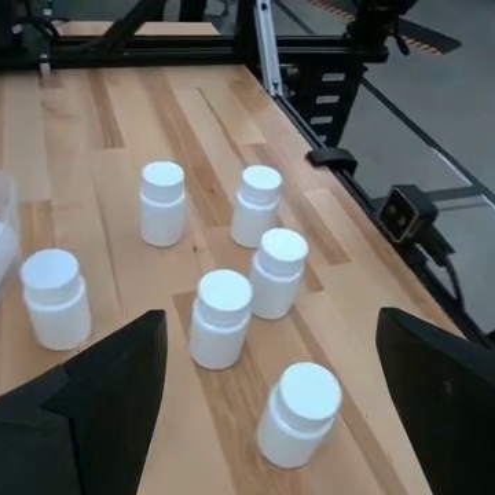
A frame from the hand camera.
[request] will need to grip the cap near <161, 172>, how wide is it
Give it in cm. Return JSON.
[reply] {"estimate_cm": 3.4}
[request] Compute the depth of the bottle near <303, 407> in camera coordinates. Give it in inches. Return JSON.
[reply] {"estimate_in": 9.6}
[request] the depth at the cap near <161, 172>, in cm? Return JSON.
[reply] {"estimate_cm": 37.9}
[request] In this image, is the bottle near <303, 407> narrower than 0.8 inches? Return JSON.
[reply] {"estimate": false}
